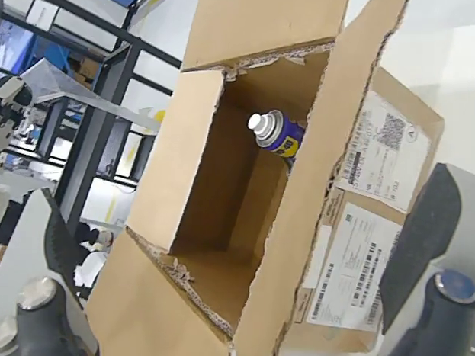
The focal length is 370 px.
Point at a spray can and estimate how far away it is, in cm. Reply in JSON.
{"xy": [275, 133], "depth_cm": 40.8}
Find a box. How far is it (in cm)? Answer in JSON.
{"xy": [170, 328], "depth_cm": 30.9}
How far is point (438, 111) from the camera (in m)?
0.364
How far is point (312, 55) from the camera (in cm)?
29.4
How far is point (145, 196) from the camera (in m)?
0.490
